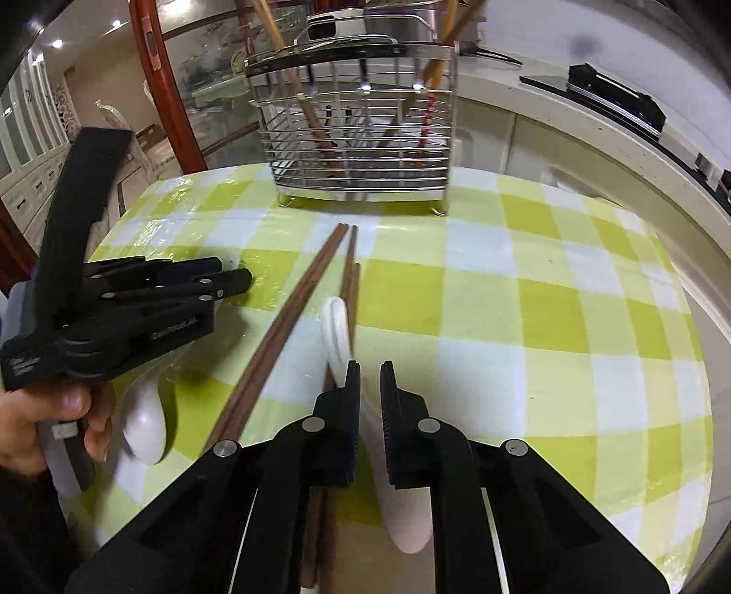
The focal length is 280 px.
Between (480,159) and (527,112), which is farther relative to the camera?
(480,159)

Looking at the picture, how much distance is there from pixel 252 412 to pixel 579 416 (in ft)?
0.65

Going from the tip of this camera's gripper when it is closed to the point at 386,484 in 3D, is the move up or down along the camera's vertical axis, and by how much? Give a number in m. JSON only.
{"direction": "down", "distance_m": 0.052}

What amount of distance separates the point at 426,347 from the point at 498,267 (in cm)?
8.9

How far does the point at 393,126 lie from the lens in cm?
16.9

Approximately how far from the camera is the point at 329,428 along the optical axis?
0.250ft

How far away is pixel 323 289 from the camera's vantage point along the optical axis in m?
0.20

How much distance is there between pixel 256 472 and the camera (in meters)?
0.07

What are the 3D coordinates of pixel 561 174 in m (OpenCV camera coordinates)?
(0.282, -0.186, 0.308)

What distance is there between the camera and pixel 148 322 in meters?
0.09

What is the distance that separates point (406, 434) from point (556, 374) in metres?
0.13

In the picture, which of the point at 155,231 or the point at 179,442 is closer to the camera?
the point at 179,442

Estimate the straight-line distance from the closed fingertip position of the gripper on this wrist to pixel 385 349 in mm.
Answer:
39

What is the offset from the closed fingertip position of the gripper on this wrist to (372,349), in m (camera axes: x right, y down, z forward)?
(0.002, -0.008, 0.038)

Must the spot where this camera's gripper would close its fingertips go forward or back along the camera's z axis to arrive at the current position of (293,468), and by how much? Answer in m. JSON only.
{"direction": "back", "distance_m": 0.071}

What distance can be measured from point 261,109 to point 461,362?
227 mm

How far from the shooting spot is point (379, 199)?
8.47 inches

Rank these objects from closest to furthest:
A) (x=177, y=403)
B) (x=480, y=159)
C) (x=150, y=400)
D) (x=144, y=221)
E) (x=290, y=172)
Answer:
(x=150, y=400) → (x=177, y=403) → (x=290, y=172) → (x=144, y=221) → (x=480, y=159)

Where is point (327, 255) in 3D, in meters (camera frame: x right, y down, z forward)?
(-0.031, -0.035, 0.213)

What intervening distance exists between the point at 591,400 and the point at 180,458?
0.26 meters

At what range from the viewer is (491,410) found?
0.454ft

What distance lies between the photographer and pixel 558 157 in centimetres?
29.3

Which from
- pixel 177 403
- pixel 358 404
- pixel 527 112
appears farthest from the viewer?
pixel 527 112

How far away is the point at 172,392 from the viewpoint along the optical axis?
0.15 metres

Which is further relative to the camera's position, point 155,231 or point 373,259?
point 155,231

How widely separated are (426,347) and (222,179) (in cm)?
34.1

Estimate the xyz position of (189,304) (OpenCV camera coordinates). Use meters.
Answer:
(-0.083, 0.001, 0.113)
